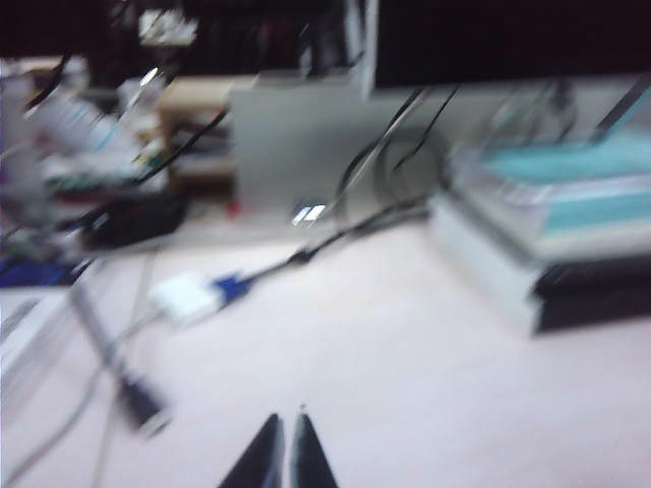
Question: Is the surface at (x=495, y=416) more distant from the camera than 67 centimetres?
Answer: No.

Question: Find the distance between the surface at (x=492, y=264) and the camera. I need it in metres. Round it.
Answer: 0.42

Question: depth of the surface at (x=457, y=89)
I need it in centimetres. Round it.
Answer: 39

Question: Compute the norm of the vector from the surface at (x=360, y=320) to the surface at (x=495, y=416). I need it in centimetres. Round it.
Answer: 13

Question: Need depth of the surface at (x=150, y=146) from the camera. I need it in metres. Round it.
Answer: 0.58

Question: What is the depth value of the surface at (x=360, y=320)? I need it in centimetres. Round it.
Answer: 39

